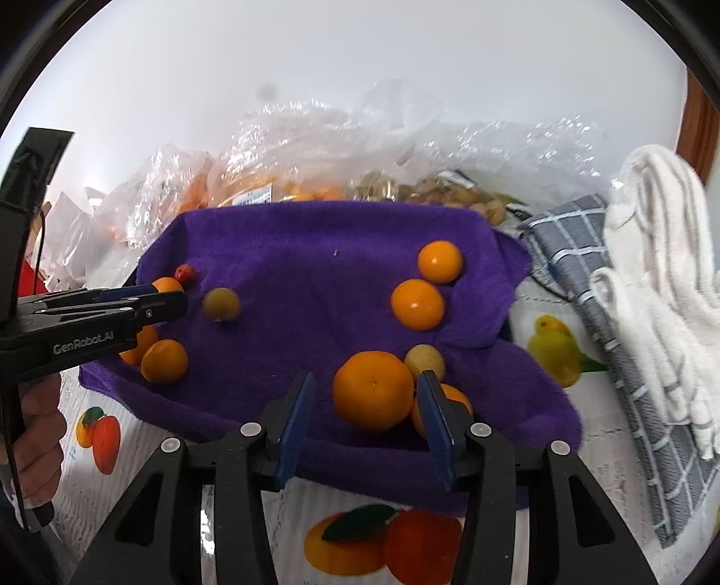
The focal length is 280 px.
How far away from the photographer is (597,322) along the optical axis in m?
0.151

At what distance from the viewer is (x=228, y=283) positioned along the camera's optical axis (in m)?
0.226

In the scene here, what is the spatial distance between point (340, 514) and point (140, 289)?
0.204 meters

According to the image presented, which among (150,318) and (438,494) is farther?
(150,318)

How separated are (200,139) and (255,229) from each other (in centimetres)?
22.6

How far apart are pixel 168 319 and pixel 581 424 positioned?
0.821 ft

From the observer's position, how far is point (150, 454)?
13.1cm

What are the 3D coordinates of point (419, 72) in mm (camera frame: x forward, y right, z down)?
(227, 61, -264)

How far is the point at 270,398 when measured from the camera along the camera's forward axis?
159mm

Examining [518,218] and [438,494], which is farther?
[518,218]

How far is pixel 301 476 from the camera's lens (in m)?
0.125

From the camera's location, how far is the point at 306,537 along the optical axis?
4.23 inches

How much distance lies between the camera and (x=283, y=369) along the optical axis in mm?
172

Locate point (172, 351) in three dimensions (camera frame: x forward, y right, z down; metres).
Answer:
(0.155, -0.132, 0.031)

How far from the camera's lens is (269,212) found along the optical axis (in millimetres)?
250

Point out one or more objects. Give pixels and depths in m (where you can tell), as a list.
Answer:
- grey checked cloth (585, 279): 0.169 m
- white towel (666, 288)
- tablecloth (383, 540): 0.106 m
- pale fruit (424, 360): 0.149 m
- yellow-green fruit (221, 304): 0.182 m
- purple towel (324, 252): 0.243 m

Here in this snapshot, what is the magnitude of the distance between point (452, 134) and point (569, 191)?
0.469ft

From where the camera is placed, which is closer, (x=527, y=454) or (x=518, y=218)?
(x=527, y=454)
